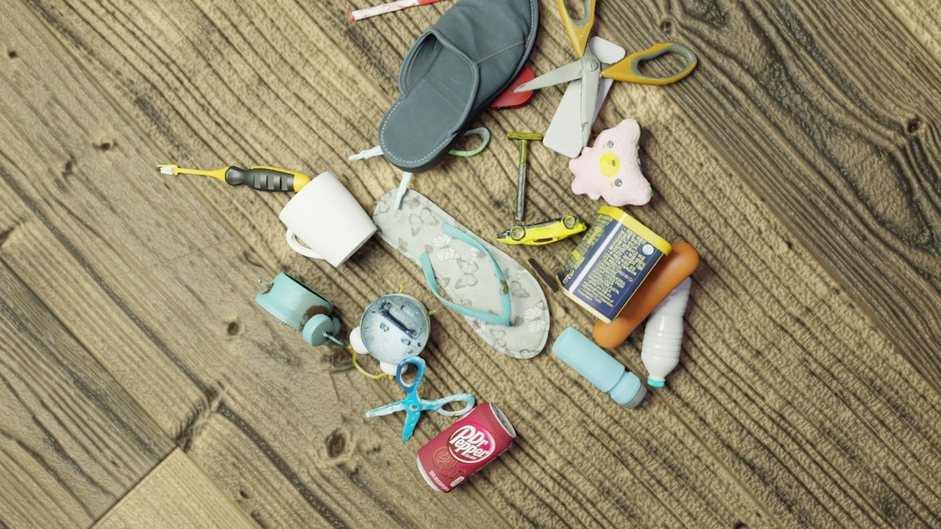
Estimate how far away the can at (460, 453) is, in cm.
81.7
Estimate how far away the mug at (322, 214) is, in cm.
80.7
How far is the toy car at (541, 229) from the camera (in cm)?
80.1
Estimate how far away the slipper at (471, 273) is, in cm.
80.8
